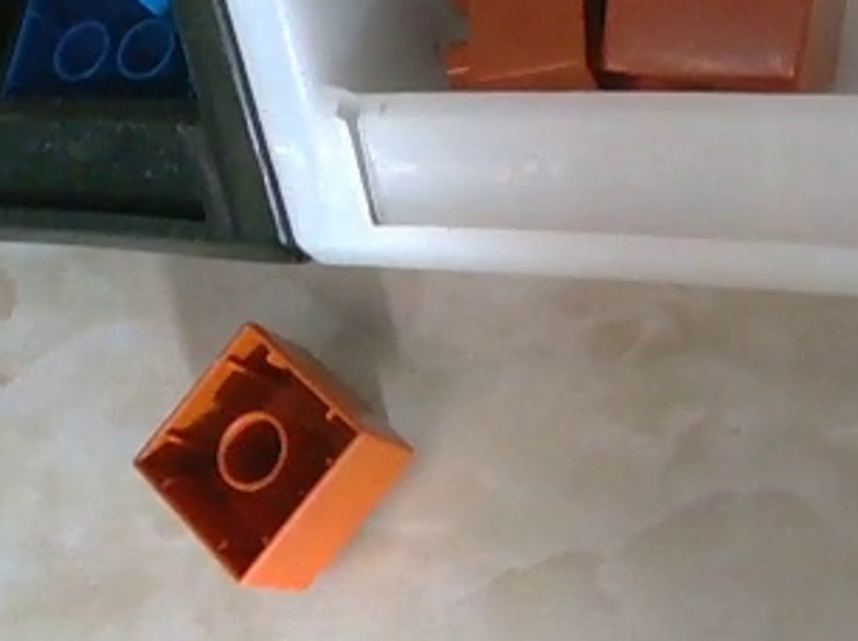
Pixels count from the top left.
Q1. If the orange-brown lego at (271,459) slid sideways at a constant speed, which way, left or right, would get it out of the photo sooner?
A: left B: right
A1. A

Q2. In the image, which direction should the orange-brown lego at (271,459) be nudged to increase its distance from the blue brick at (91,40), left or right?
A: right B: left
A2. A

